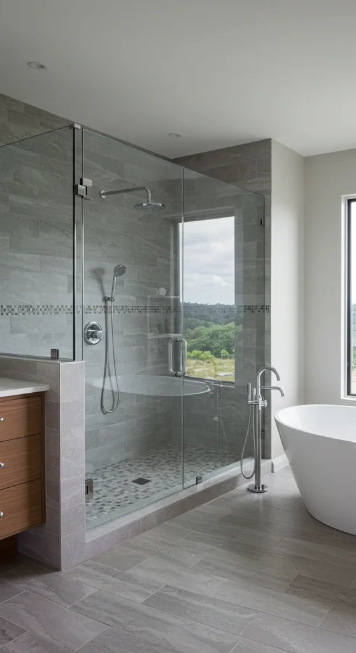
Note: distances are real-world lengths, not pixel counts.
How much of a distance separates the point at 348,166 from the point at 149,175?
2349 millimetres

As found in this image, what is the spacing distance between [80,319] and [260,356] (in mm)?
2081

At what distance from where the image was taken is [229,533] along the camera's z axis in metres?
3.19

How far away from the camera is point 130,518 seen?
312 centimetres

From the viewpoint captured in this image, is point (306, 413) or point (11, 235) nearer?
point (11, 235)

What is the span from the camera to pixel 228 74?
3.22 m

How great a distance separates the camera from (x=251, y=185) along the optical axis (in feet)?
15.0

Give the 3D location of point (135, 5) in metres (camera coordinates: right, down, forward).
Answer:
(-0.20, -1.50, 2.47)

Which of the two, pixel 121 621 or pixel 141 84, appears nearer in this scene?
pixel 121 621

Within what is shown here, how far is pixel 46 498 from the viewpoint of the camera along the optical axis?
8.91ft

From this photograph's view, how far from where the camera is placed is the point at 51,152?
9.52ft

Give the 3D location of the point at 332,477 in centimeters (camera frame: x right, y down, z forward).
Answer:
(91, 90, 314)

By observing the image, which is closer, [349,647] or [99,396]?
[349,647]

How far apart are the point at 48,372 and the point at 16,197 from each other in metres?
1.10

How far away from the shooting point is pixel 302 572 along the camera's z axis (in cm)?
273

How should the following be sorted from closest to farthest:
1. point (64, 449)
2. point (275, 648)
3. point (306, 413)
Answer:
1. point (275, 648)
2. point (64, 449)
3. point (306, 413)

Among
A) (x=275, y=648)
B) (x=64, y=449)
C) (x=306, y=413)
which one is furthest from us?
(x=306, y=413)

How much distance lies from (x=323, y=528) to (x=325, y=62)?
2.79m

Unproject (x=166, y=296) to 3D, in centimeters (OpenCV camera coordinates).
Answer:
(-7, -19, 339)

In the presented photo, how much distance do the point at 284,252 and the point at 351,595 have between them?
2.90 metres

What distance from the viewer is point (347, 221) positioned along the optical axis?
192 inches

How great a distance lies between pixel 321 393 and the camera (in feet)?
16.4

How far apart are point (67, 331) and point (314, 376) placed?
9.61 feet
